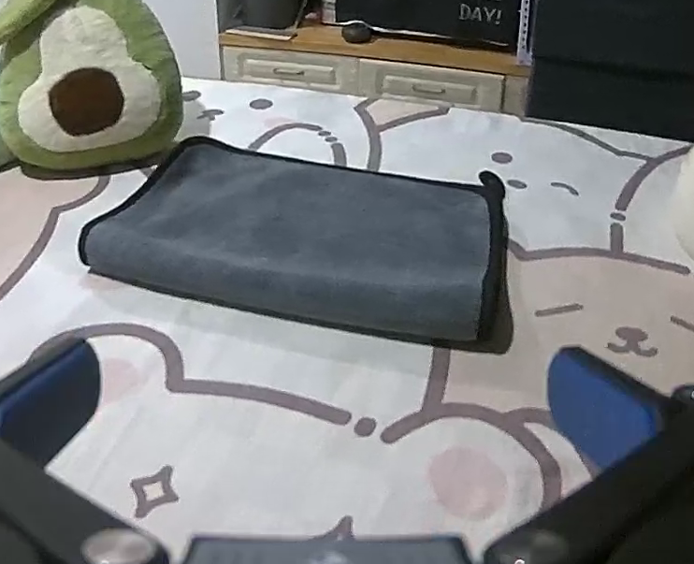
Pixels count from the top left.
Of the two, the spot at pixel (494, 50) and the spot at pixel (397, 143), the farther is the spot at pixel (494, 50).
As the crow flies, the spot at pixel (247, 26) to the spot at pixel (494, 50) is 34 in.
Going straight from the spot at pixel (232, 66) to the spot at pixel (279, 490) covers 87 in.
